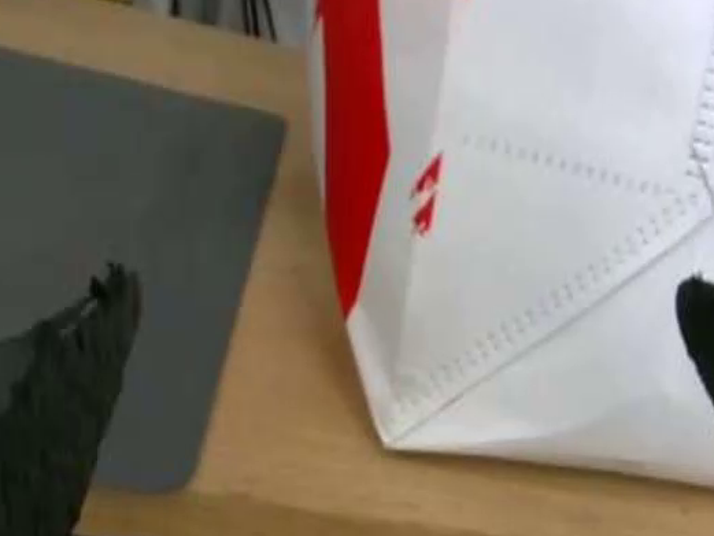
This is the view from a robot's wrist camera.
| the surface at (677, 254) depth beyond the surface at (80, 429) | 137 millimetres |
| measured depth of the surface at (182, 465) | 230 millimetres |
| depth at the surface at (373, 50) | 251 millimetres |
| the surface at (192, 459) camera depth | 233 millimetres |
